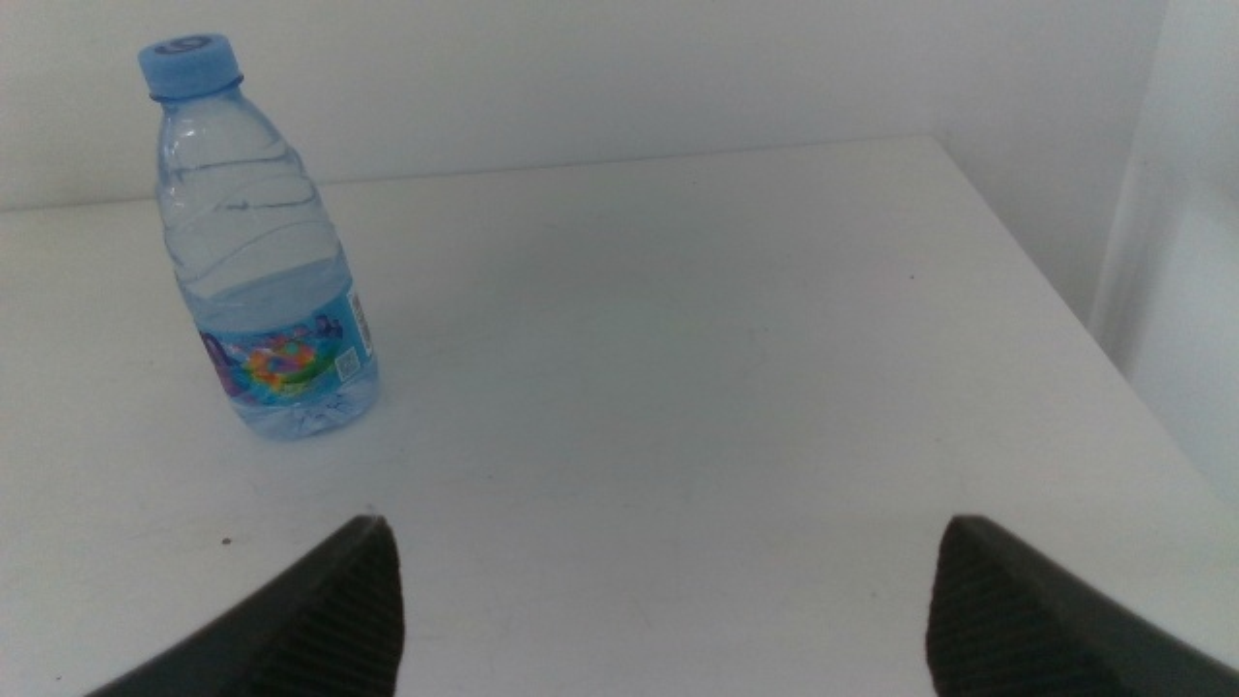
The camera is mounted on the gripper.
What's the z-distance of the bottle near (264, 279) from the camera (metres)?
About 0.339 metres from the camera.

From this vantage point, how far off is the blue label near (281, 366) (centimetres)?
I'd say 35.6 centimetres.

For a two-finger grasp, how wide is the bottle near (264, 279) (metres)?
Close to 0.059 metres.

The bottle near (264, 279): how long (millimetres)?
Roughly 162 millimetres at its longest.

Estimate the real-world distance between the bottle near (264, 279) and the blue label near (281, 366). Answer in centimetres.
I'd say 3.8 centimetres.

